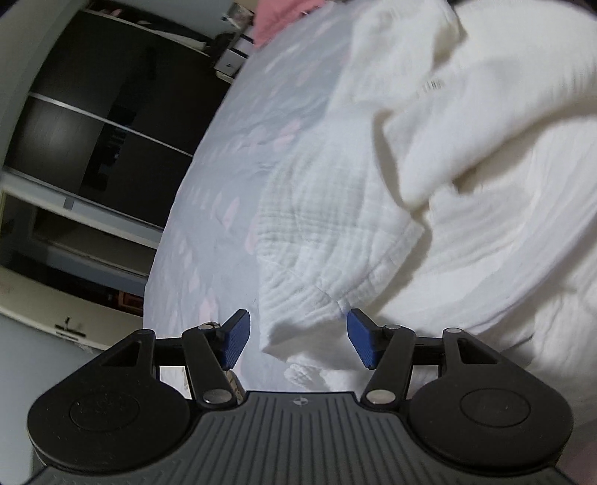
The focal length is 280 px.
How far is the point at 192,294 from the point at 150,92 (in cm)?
207.9

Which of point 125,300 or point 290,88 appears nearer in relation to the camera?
point 290,88

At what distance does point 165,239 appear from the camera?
1254 millimetres

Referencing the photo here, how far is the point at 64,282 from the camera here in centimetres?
242.3

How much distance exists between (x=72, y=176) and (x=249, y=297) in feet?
7.670

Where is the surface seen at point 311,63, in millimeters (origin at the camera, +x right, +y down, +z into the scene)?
(20, -375, 474)

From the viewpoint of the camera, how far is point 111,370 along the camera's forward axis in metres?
0.060

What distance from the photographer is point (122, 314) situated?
2028 mm

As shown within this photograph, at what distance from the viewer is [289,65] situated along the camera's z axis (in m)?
0.591

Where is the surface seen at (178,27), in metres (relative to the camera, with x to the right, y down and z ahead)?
(-1.084, -1.936, 1.681)

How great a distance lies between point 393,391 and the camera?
6.1 centimetres

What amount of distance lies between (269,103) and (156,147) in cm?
181.9

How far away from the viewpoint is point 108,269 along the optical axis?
8.886 feet

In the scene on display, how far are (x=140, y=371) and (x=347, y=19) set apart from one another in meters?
0.638

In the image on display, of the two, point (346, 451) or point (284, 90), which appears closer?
point (346, 451)

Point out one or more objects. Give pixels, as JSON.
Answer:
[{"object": "pale blue sheet", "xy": [224, 157]}, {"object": "smoother cream fabric", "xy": [485, 123]}, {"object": "muslin-like garment", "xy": [328, 239]}]

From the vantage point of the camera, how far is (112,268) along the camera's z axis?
9.019 ft

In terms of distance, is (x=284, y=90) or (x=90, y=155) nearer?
(x=284, y=90)
